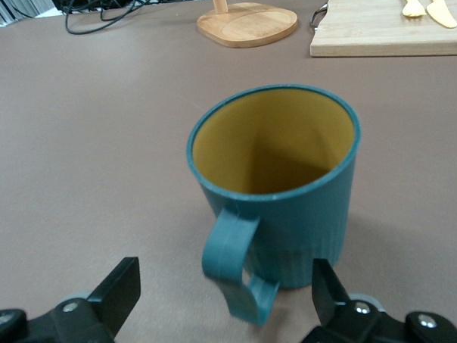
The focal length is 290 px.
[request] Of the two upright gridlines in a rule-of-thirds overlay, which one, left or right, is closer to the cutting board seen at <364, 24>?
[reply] Right.
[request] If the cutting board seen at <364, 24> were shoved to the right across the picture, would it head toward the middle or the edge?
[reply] The edge.
